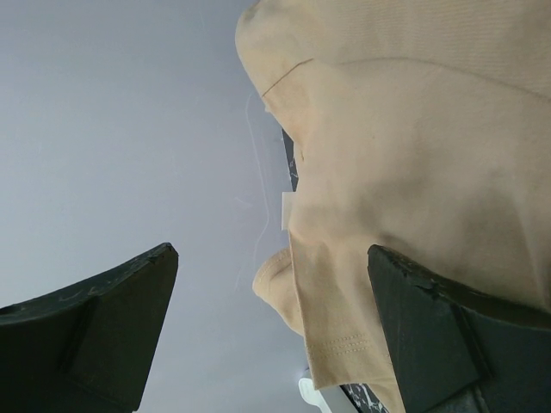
The along-axis distance from the fingertips to the cloth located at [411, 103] works out to 0.7 centimeters.
The left/right displacement of the cloth relative to the tool tip is 4.2 centimeters right.
